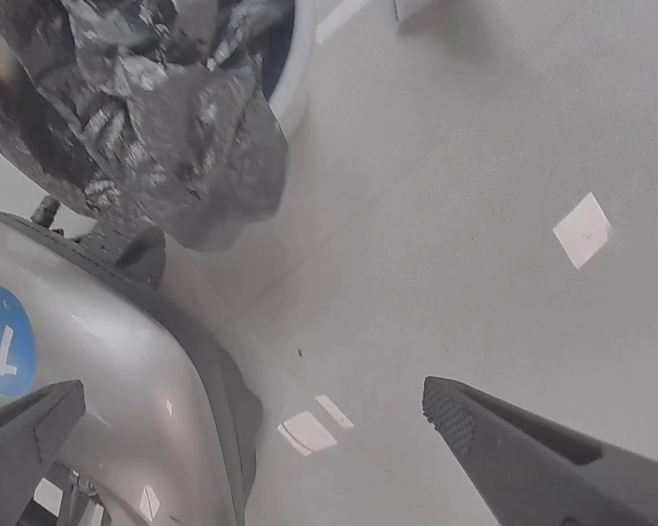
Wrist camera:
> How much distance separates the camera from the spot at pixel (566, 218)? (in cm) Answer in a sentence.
The spot at pixel (566, 218) sits 42 cm from the camera.
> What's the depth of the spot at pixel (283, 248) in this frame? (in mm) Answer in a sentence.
Measured from the camera, the spot at pixel (283, 248) is 446 mm away.
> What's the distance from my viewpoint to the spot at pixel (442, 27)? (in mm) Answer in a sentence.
Along the camera's viewing axis, the spot at pixel (442, 27) is 366 mm out.
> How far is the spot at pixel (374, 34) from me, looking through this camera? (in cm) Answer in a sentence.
In this image, the depth of the spot at pixel (374, 34) is roughly 37 cm.
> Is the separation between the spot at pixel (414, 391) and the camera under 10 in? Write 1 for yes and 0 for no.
0
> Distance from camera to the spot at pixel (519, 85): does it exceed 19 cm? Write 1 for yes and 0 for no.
1
